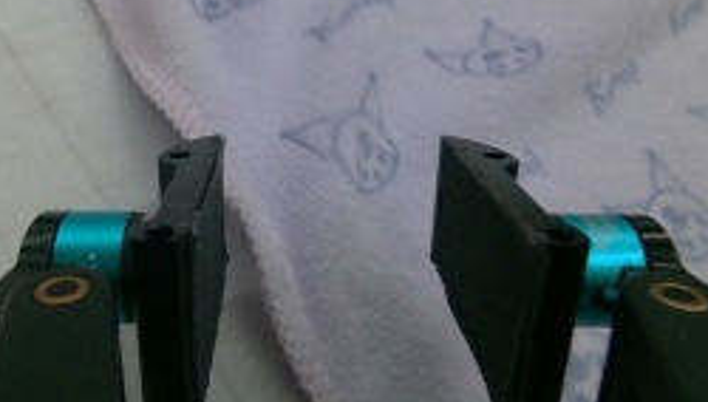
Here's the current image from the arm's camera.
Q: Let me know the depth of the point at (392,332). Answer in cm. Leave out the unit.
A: 10.1
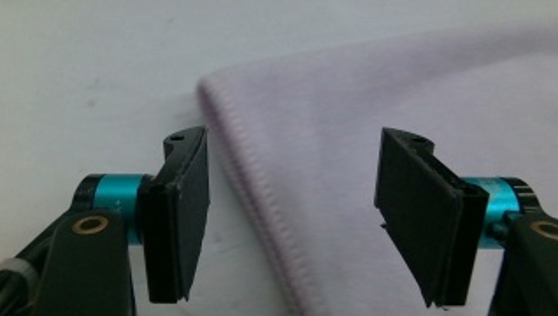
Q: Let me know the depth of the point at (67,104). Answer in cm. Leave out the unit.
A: 13.7
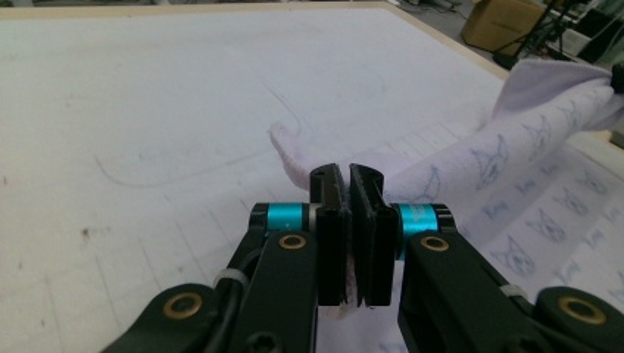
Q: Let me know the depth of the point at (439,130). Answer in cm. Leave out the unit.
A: 30.7
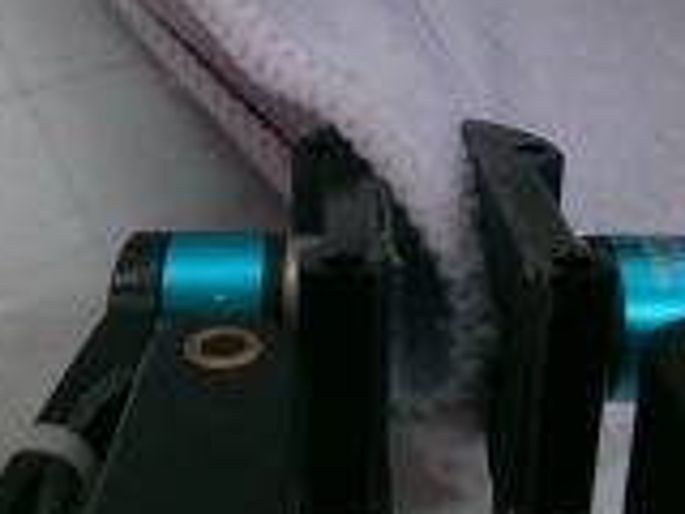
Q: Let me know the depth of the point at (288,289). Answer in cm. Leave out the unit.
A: 8.0
